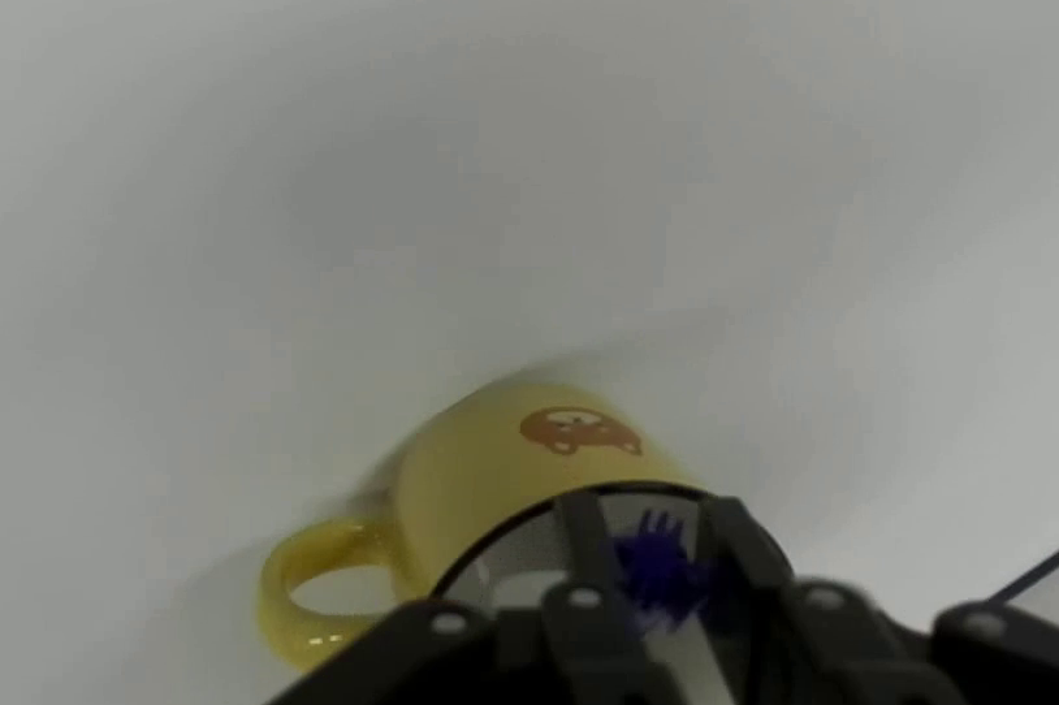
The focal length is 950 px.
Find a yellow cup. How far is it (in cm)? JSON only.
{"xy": [527, 441], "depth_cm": 23.6}
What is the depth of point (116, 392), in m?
0.256
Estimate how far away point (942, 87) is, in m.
0.271
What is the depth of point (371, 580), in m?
0.296
